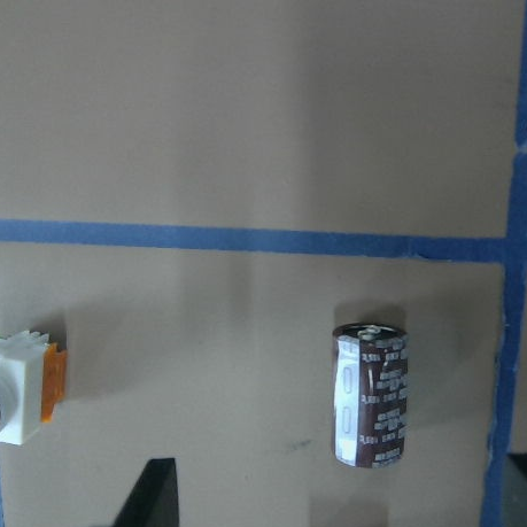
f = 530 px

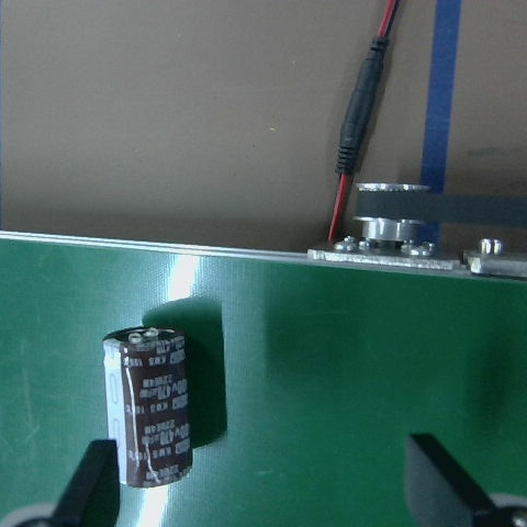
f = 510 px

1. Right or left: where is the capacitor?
left
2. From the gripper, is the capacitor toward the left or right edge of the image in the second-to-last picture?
right
